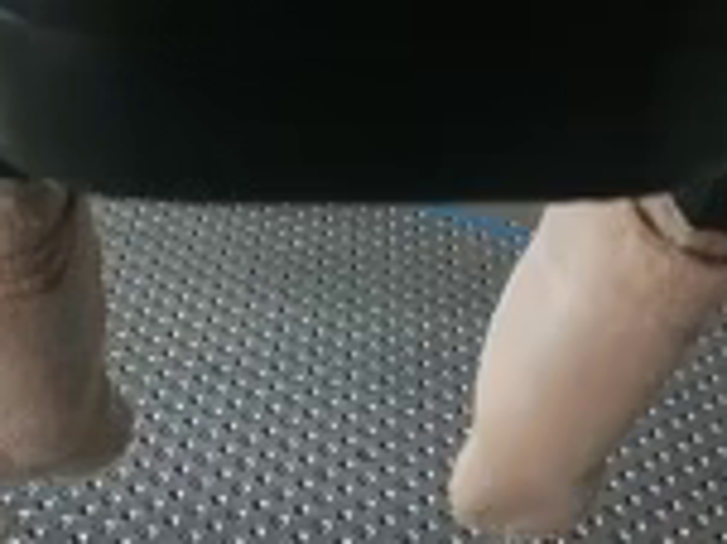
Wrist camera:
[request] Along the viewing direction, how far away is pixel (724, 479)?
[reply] Approx. 75.9 cm.
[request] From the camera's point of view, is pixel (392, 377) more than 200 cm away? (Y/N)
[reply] N.
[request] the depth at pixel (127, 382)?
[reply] Approx. 76.1 cm.
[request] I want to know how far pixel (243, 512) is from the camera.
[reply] Approx. 68.0 cm.
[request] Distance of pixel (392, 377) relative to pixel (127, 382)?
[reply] Approx. 14.5 cm.
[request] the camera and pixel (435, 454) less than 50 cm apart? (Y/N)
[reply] N.
